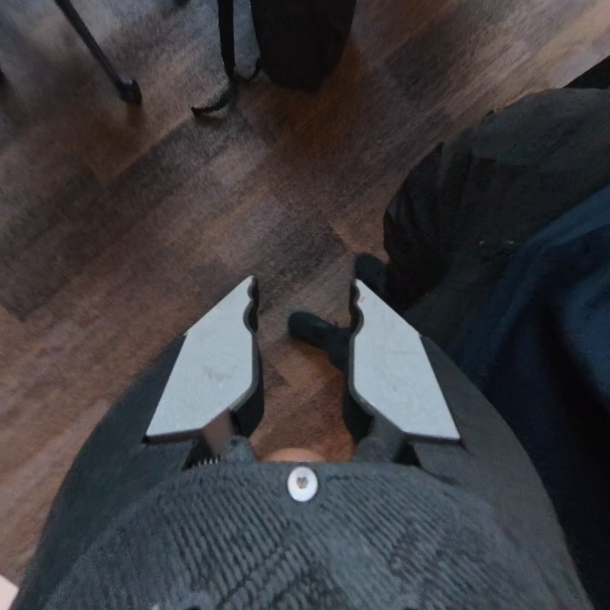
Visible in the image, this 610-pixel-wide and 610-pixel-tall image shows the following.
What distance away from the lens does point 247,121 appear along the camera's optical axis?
862 mm

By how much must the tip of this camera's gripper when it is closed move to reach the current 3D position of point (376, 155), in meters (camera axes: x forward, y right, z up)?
(0.776, 0.261, 0.526)

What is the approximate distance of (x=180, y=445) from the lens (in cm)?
6.0

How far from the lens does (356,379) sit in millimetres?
76

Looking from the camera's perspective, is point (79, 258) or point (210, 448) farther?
point (79, 258)

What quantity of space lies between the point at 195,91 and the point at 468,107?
0.976 m

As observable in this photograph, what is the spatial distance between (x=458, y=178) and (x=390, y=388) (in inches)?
12.41

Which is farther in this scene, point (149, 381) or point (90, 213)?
point (90, 213)

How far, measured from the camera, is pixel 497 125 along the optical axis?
27.5cm

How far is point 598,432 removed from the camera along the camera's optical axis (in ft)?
0.439

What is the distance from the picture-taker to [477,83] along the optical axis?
3.113 feet

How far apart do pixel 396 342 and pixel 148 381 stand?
80 millimetres

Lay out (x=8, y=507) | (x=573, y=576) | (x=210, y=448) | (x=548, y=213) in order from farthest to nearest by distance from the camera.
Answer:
(x=8, y=507)
(x=548, y=213)
(x=210, y=448)
(x=573, y=576)

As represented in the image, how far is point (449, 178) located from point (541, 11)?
1348 millimetres

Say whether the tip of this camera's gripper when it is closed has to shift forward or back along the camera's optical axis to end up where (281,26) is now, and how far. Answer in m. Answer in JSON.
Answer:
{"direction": "forward", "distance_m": 0.532}

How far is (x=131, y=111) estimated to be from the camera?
2.683 ft

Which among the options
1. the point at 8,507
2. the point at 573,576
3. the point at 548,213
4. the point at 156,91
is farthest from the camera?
the point at 8,507

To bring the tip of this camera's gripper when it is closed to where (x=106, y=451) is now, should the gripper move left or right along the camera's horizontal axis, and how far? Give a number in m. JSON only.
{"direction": "left", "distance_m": 0.045}

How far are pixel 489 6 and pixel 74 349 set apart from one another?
1.906 meters

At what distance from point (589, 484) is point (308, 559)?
0.596 feet

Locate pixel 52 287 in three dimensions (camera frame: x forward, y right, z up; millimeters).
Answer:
(841, -828, 58)

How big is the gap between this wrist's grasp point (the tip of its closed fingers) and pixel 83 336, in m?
1.045

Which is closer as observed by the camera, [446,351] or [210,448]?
[210,448]

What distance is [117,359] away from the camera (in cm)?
88.9

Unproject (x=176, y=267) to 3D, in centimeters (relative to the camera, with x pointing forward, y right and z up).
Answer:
(88.2, -44.3, 12.9)

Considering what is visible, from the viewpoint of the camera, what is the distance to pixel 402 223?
37.1cm

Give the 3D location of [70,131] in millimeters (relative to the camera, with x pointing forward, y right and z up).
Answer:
(802, -736, 544)
